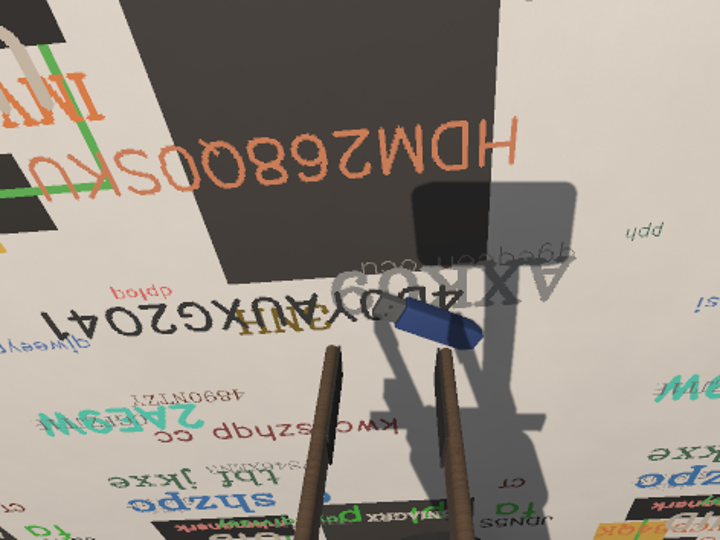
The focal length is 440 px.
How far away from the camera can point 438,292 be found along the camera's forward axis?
201mm

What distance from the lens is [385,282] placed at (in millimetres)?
200

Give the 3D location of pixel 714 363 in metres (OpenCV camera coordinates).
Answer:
(0.189, 0.049, 0.223)

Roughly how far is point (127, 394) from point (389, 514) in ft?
0.675

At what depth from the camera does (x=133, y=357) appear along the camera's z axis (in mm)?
238

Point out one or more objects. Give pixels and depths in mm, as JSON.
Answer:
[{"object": "USB stick", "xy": [429, 321], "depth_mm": 200}]

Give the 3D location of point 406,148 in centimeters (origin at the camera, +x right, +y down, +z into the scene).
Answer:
(1.8, -4.5, 16.0)

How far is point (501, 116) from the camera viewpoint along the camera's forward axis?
150 mm

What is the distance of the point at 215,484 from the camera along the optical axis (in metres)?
0.316

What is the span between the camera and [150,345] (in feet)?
0.762

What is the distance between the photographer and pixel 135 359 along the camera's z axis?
9.42 inches

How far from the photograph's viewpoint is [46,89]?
15.5cm

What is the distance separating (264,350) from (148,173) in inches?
4.03
